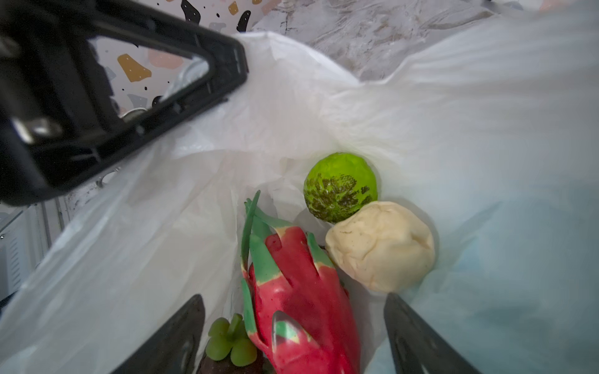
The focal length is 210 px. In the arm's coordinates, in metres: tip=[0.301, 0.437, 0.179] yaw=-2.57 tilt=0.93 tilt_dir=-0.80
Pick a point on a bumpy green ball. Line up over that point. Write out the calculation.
Bumpy green ball: pixel (340, 184)
Going straight down, the gripper lands at: (318, 298)
Error right in the picture ≈ 0.024 m
Error up in the picture ≈ 0.089 m
Picture right, in the arm's axes = (cos(yaw), sin(yaw)) = (cos(-2.57), sin(-2.57)) = (-0.841, -0.541)
Picture up, in the arm's axes = (-sin(yaw), cos(yaw)) = (0.541, -0.841)
Move = error right × picture right + error up × picture up = 0.024 × (-0.841, -0.541) + 0.089 × (0.541, -0.841) = (0.028, -0.088) m
Target = tip + move = (0.301, 0.437) + (0.028, -0.088) = (0.329, 0.349) m
Distance to move = √(0.028² + (-0.088)²) = 0.092 m
Already lined up (within 0.02 m)? 0.092 ≥ 0.02, so no
